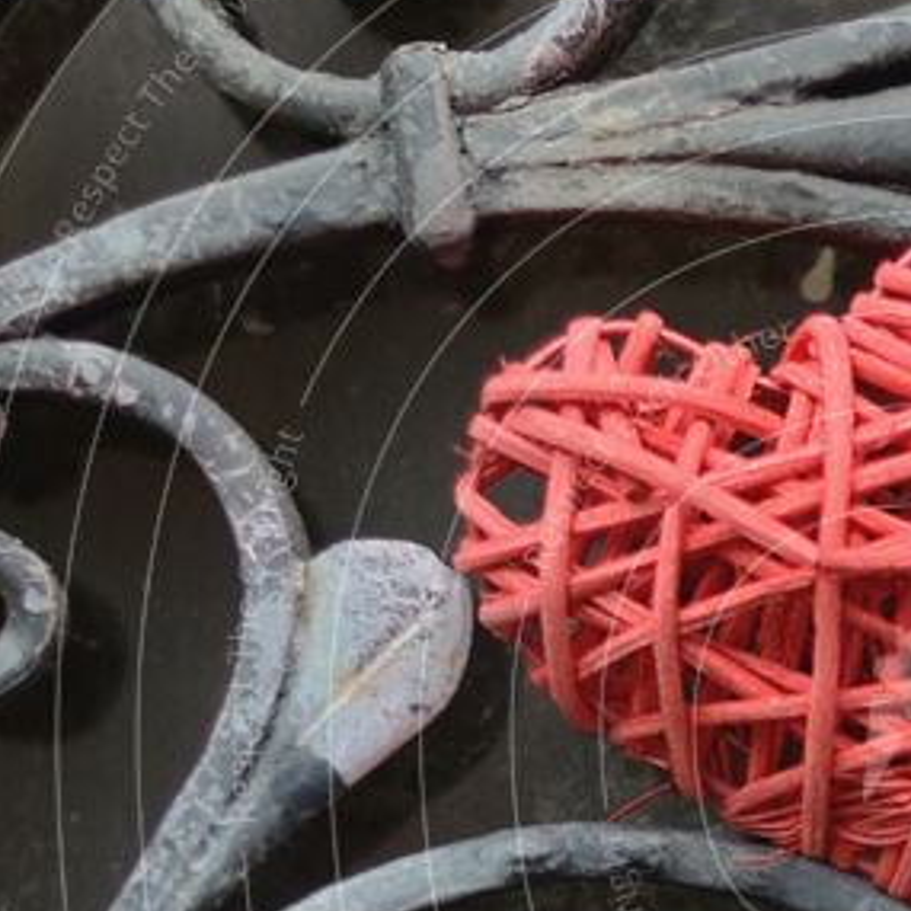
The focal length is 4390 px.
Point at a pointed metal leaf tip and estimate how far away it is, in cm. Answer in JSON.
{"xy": [375, 653], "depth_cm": 61.4}
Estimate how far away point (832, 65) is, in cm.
61.6
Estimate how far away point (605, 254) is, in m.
0.628
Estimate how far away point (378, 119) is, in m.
0.618
